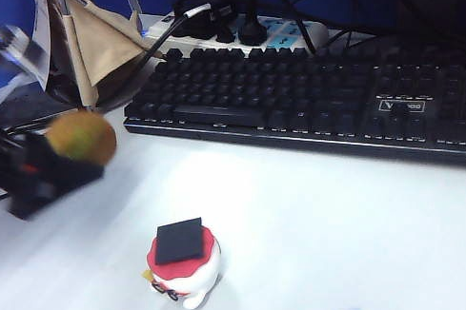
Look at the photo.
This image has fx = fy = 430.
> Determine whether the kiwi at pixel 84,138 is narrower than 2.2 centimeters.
No
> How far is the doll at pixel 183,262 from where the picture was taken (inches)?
12.5 inches
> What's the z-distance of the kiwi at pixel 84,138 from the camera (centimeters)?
35.6 centimeters
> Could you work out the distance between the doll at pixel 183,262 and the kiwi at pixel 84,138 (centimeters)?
13.4 centimeters
